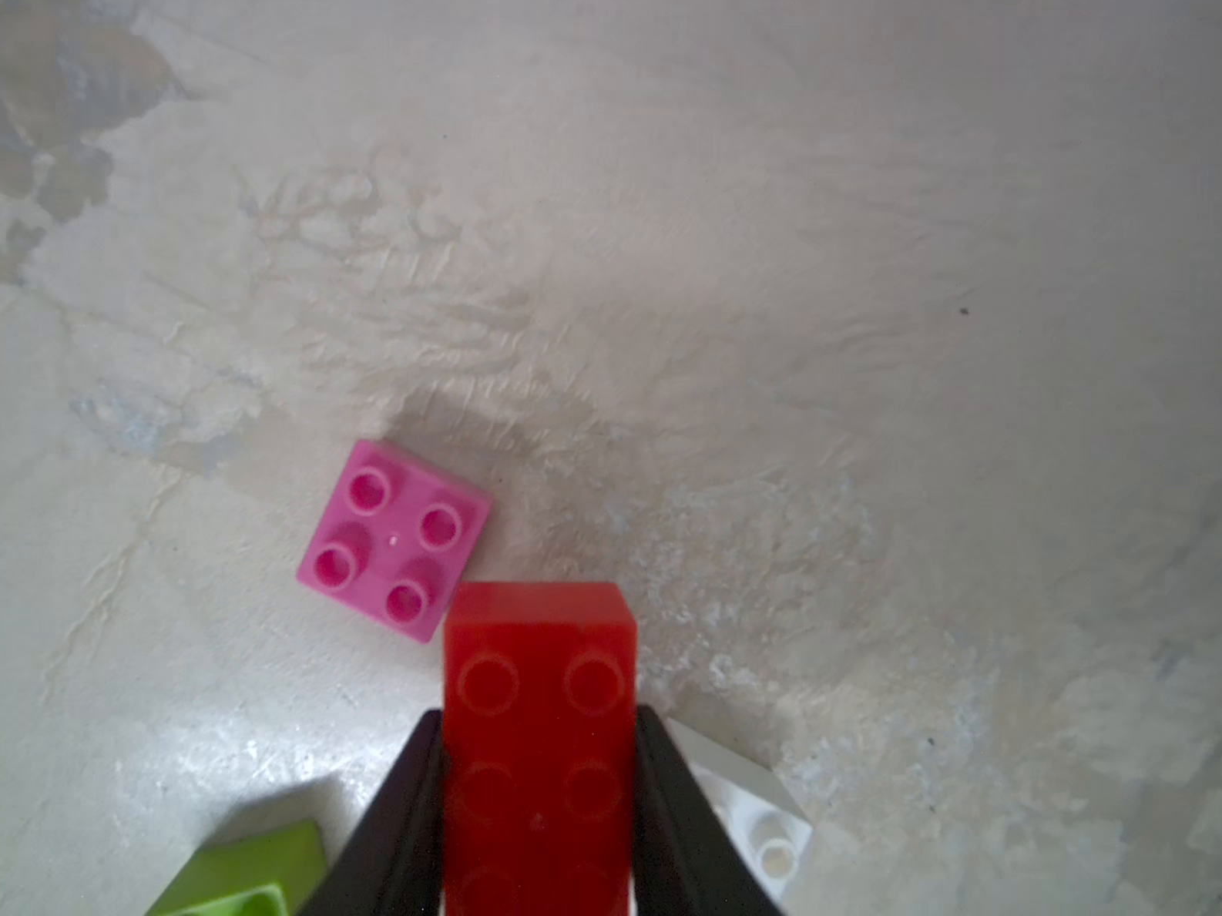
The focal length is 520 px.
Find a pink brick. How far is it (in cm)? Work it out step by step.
Pixel: (393, 540)
Opposite edges: (361, 613), (429, 465)
Size in the image = sqrt((429 - 361)^2 + (613 - 465)^2) = 163 px
Real size ≈ 3.4 cm
Distance = focal length * real size / size in the image = 520 * 3.4 / 163 = 10.8 cm
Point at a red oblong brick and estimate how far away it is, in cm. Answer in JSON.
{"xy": [540, 687], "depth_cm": 8.0}
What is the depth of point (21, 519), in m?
0.129
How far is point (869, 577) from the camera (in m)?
0.135
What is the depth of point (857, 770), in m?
0.135
